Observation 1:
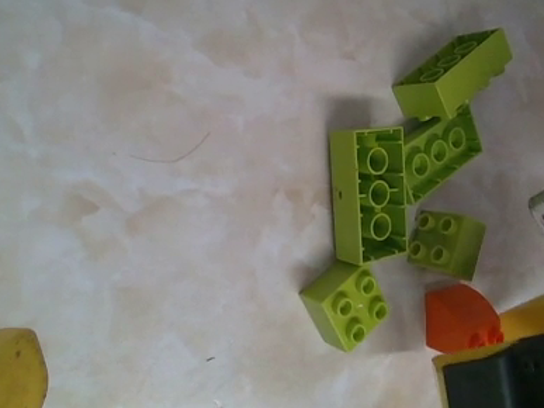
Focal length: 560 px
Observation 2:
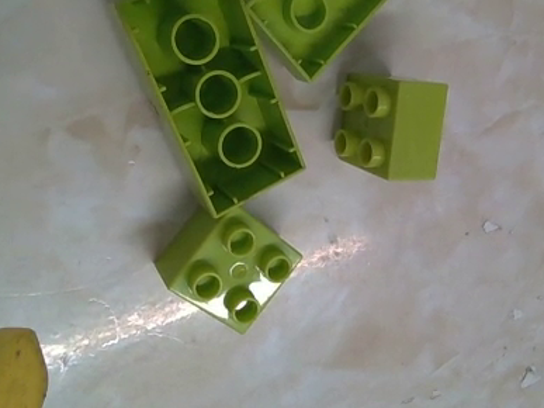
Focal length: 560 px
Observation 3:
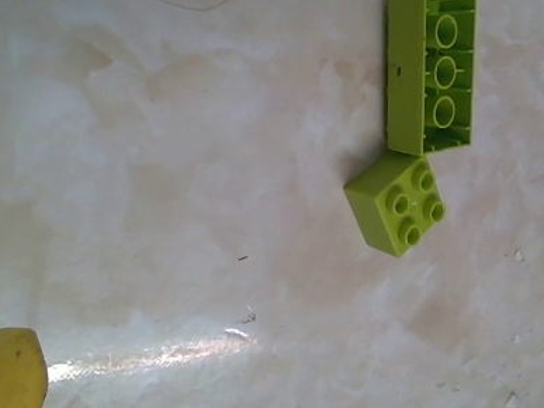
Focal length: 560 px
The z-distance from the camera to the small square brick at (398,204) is 21.8 cm.
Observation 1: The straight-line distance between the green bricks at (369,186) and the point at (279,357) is 9.2 cm.
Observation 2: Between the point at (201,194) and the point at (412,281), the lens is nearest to the point at (201,194).
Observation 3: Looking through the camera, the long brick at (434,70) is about 21.0 cm away.
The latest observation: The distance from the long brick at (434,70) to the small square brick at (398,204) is 5.4 cm.
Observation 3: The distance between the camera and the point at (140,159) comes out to 17.7 cm.
